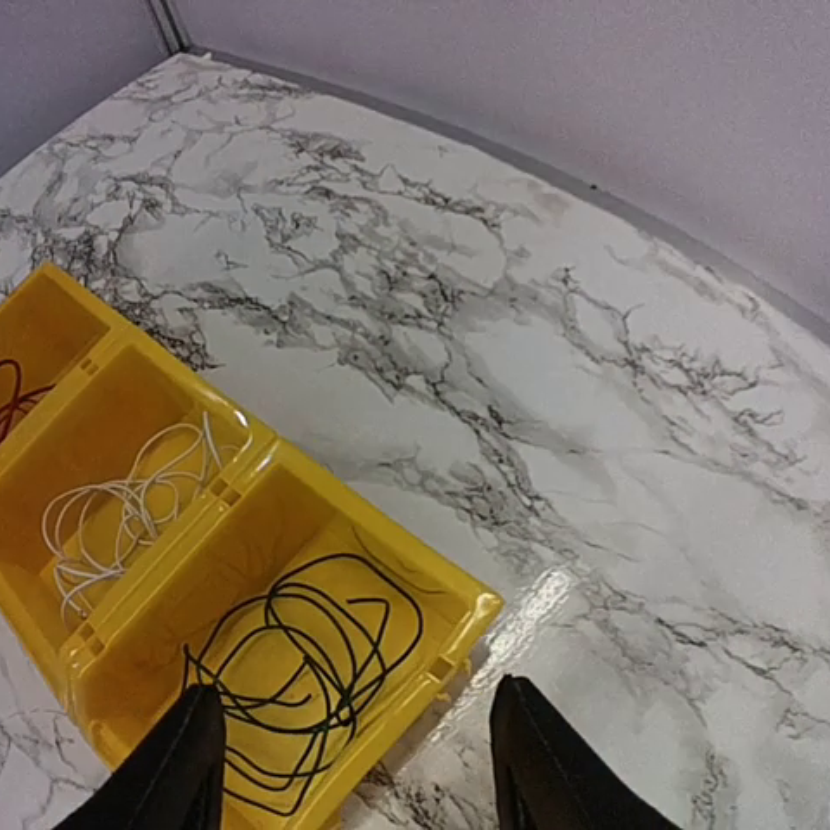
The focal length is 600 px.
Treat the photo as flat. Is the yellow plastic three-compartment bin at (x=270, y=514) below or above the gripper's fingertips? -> above
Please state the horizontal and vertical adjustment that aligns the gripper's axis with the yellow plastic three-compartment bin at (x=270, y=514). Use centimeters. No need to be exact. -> left by 4 cm, down by 7 cm
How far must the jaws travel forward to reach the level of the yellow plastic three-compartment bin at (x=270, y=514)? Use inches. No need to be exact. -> approx. 6 in
